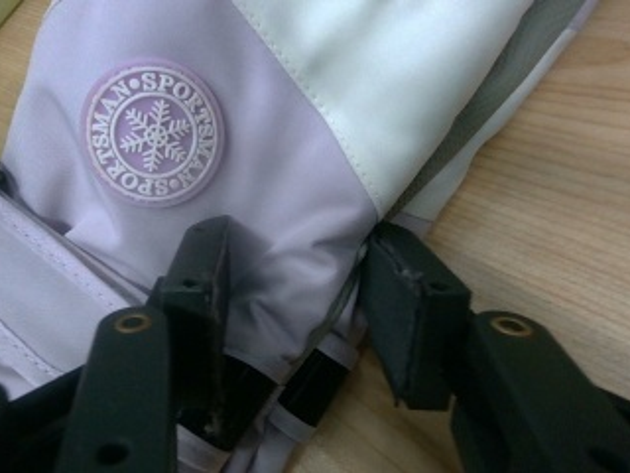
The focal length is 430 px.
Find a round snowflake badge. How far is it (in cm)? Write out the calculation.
Location: (154, 135)
Edges: (153, 64), (153, 202)
Apparent size = 202 − 64 = 138 px
Physical size ≈ 2.9 cm
Distance from the camera = focal length × physical size / apparent size = 430 × 2.9 / 138 = 9.0 cm
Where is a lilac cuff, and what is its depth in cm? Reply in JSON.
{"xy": [290, 253], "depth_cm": 9.0}
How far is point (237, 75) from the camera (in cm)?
9.1
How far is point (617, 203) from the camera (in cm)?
10.6
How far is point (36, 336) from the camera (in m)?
0.086
